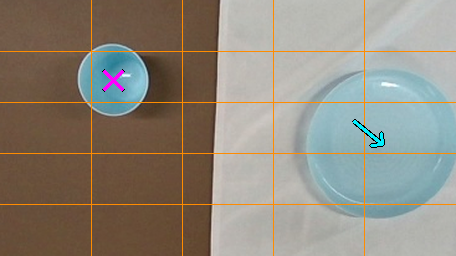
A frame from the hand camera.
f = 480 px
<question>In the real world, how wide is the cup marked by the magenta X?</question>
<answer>about 86 mm</answer>
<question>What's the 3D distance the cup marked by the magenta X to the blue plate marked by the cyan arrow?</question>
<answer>about 344 mm</answer>
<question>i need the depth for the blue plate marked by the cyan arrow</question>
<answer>about 601 mm</answer>
